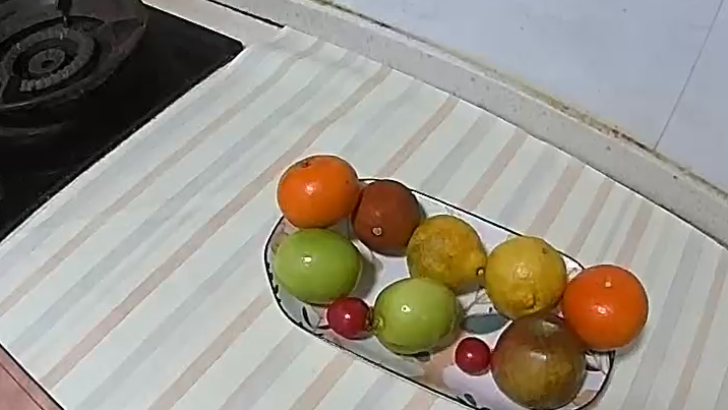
Judging by the image, how wide do you think the brown fruit at <386, 217> is?
A) 2.3 centimeters
B) 1.2 centimeters
C) 4.7 centimeters

C)

